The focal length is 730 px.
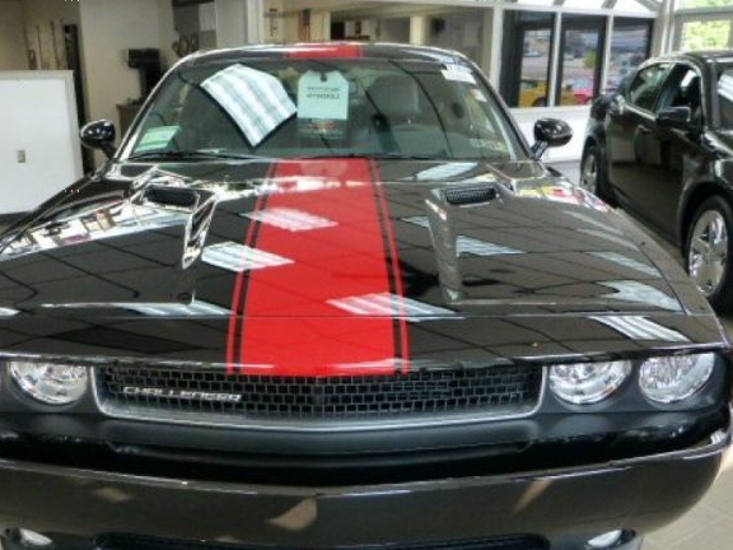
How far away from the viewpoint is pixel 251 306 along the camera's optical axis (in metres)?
1.23

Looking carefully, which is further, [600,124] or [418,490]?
[600,124]

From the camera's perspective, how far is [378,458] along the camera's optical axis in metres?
1.21

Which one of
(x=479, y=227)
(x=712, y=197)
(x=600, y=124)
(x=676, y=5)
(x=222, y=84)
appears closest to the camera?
(x=479, y=227)

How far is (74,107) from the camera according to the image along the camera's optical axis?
6388mm

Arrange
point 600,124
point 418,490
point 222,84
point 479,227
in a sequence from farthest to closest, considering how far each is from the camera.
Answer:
point 600,124, point 222,84, point 479,227, point 418,490

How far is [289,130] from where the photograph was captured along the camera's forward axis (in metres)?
2.28

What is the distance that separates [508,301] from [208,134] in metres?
1.34

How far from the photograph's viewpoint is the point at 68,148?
635 cm

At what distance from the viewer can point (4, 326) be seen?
4.02ft

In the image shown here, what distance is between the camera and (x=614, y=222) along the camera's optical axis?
70.3 inches

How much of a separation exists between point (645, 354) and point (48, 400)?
1018 millimetres

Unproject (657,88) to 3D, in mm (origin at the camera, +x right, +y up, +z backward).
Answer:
(1770, 1133, -4678)

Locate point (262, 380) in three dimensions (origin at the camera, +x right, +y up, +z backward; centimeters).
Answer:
(-17, -17, -117)

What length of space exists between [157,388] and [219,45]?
7.17 metres

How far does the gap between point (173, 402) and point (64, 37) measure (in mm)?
9680

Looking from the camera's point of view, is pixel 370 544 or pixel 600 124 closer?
pixel 370 544

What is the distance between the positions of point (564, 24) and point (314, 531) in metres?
10.0

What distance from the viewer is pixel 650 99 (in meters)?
4.71

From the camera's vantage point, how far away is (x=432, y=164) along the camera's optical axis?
83.6 inches

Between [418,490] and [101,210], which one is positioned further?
[101,210]

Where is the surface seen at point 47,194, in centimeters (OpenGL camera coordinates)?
(-278, 71, -628)

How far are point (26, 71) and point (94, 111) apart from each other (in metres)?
2.90
